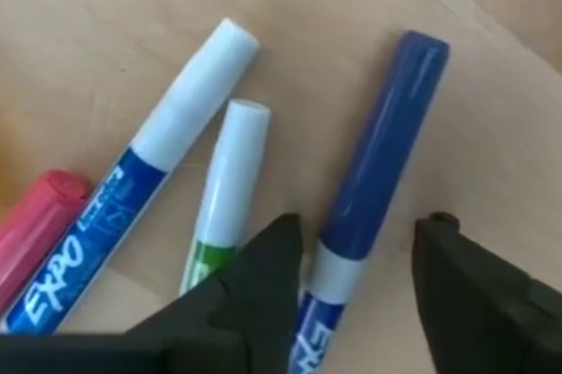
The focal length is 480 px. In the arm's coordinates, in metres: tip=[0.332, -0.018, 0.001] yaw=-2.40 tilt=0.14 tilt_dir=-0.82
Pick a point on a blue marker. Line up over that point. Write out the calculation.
Blue marker: at (349, 232)
Where the gripper would land: (364, 246)
Gap right in the image ≈ -0.004 m
Gap up in the image ≈ 0.005 m
Image right, in the arm's axes = (cos(yaw), sin(yaw)) = (cos(-2.40), sin(-2.40)) = (-0.737, -0.675)
Image up, in the arm's axes = (-sin(yaw), cos(yaw)) = (0.675, -0.737)
Move = gap right × image right + gap up × image up = -0.004 × (-0.737, -0.675) + 0.005 × (0.675, -0.737) = (0.006, -0.001) m
New position = tip + move = (0.332, -0.018) + (0.006, -0.001) = (0.338, -0.019) m
Distance to move = √(0.006² + (-0.001)²) = 0.006 m
Lined up before the move (within 0.02 m)? 0.006 < 0.02, so yes
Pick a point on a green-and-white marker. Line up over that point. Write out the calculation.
Green-and-white marker: at (241, 142)
Where the gripper would land: (364, 246)
Gap right in the image ≈ -0.027 m
Gap up in the image ≈ 0.024 m
Image right, in the arm's axes = (cos(yaw), sin(yaw)) = (cos(-2.40), sin(-2.40)) = (-0.737, -0.675)
Image up, in the arm's axes = (-sin(yaw), cos(yaw)) = (0.675, -0.737)
Move = gap right × image right + gap up × image up = -0.027 × (-0.737, -0.675) + 0.024 × (0.675, -0.737) = (0.036, 0.001) m
New position = tip + move = (0.332, -0.018) + (0.036, 0.001) = (0.368, -0.017) m
Distance to move = √(0.036² + 0.001²) = 0.036 m
Lined up before the move (within 0.02 m)? 0.036 ≥ 0.02, so no
